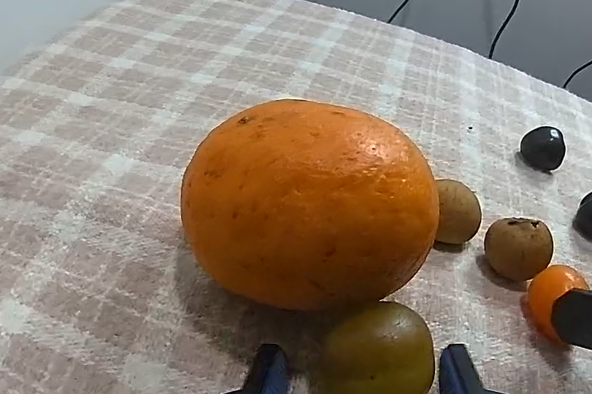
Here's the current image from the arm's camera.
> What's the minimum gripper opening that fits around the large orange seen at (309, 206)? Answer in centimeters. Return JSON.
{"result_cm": 6.5}
